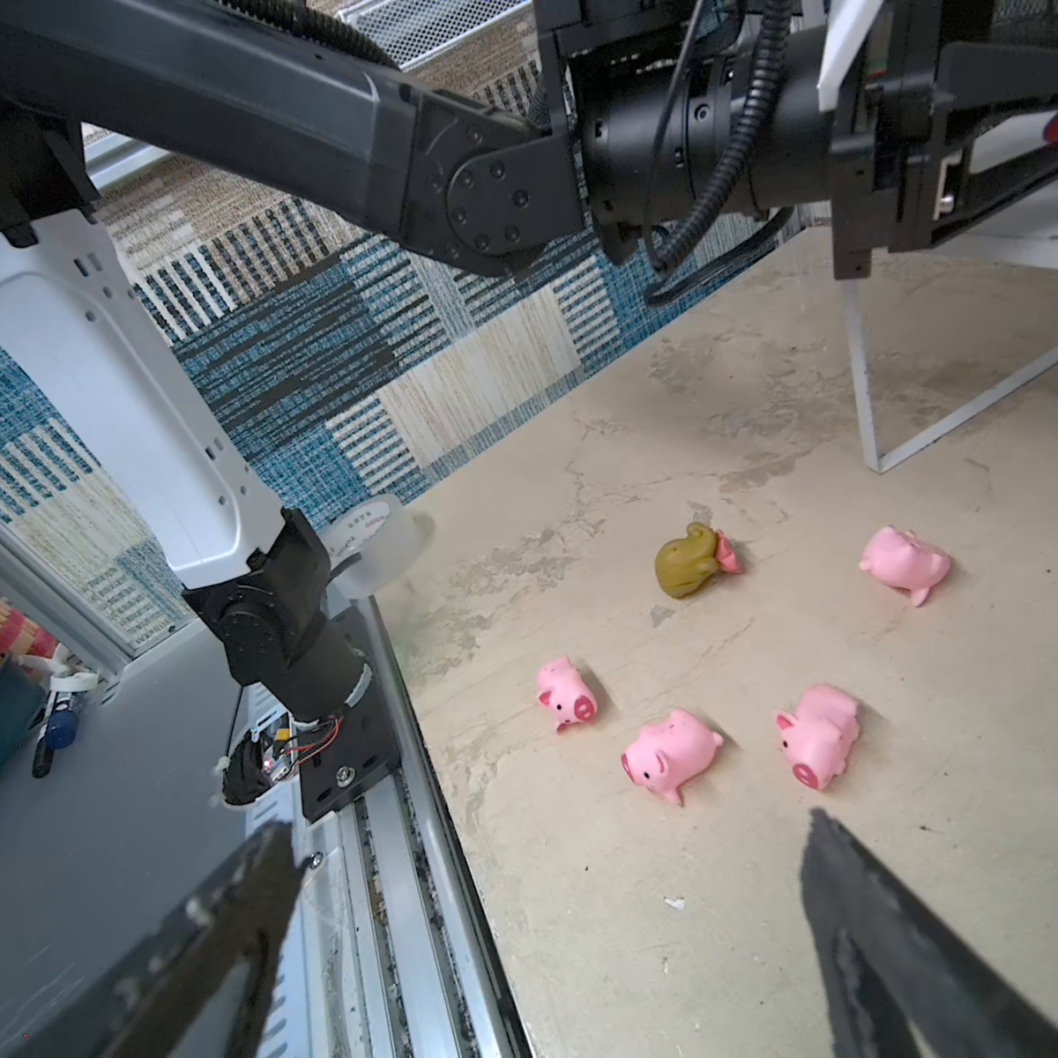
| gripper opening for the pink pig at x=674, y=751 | 0.03 metres. |
